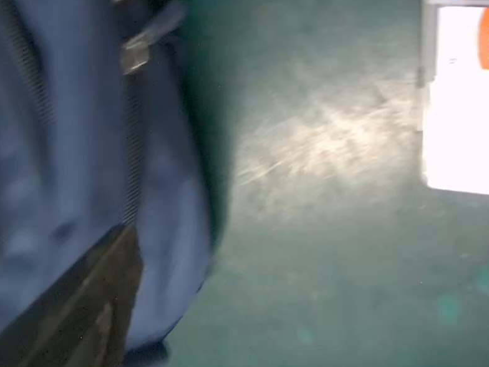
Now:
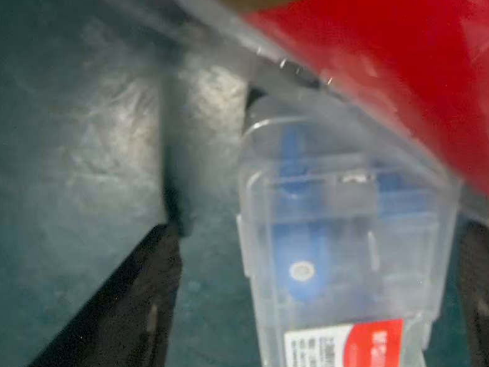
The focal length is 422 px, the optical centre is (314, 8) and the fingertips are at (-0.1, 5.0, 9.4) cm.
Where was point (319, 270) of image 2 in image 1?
out of view
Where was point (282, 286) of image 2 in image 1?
out of view
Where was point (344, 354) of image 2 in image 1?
[477, 35]
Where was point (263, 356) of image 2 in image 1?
[427, 36]
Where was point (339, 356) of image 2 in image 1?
[474, 35]
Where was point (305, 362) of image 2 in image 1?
[452, 37]
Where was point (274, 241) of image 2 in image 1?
out of view
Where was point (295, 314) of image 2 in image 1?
[447, 0]
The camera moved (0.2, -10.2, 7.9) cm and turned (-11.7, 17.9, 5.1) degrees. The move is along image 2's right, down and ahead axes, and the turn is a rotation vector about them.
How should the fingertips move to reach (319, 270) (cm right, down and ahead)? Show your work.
In image 1: out of view, so can't triangulate
Depth by eye ≈ 8.5 cm
Right of the camera ≈ 0.1 cm
Down from the camera ≈ 5.0 cm
From the fingertips = (right, down, depth) - fingertips = (0.1, 5.0, 8.5) - (-0.1, 5.0, 9.4) = (0.2, 0.0, -0.9) cm
Between the fingers? yes
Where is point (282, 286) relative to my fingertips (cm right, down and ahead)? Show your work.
In image 1: out of view, so can't triangulate
Depth by eye ≈ 8.6 cm
Right of the camera ≈ -0.7 cm
Down from the camera ≈ 5.3 cm
From the fingertips = (right, down, depth) - fingertips = (-0.7, 5.3, 8.6) - (-0.1, 5.0, 9.4) = (-0.6, 0.3, -0.8) cm
Between the fingers? yes
